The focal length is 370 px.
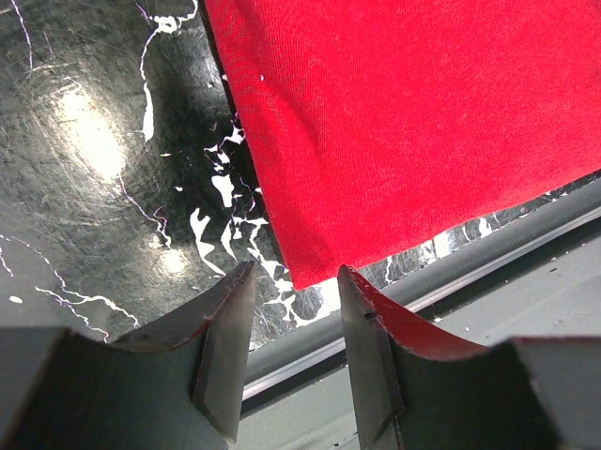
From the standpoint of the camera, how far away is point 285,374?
8.49 inches

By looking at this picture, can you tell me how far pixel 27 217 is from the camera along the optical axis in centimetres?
13.2

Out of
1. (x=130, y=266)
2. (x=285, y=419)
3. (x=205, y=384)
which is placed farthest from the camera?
(x=285, y=419)

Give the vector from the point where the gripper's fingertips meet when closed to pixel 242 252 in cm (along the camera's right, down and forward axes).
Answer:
(-2.5, -0.8, 1.5)

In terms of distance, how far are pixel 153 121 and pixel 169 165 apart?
0.017m

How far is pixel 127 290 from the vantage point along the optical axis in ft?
0.511

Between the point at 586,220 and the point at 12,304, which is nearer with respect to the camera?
the point at 12,304

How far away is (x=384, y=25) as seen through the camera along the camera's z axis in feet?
0.411

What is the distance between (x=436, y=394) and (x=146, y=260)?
0.434 ft

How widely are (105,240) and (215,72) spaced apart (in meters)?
0.078

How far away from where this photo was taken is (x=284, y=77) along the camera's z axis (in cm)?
12.3

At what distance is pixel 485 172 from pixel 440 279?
0.082 m

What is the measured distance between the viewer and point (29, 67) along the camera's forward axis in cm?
11.3

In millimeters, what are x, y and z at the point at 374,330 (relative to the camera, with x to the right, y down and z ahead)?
(17, 24, 87)

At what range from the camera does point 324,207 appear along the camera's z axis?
0.148 m

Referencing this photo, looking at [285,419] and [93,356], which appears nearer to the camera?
[93,356]

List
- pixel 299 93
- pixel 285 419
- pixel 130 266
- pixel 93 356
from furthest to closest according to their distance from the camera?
pixel 285 419, pixel 130 266, pixel 299 93, pixel 93 356

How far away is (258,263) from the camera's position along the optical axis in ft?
0.555

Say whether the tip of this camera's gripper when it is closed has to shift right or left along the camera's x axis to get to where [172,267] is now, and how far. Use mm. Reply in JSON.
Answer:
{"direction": "left", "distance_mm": 54}

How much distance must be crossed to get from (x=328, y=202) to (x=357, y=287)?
0.143 ft

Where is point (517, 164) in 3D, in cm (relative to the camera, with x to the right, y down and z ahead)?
(9.9, -2.9, 16.6)

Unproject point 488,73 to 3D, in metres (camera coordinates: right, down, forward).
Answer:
(0.075, -0.062, 0.145)

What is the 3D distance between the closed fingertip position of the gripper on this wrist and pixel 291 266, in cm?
1.4

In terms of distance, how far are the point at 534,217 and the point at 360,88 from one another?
6.25 inches

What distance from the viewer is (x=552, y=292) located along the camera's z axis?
0.243 meters

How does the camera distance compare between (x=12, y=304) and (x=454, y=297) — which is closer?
(x=12, y=304)

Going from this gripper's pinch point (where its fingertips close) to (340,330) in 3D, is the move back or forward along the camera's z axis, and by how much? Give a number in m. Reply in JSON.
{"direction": "forward", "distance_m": 0.068}
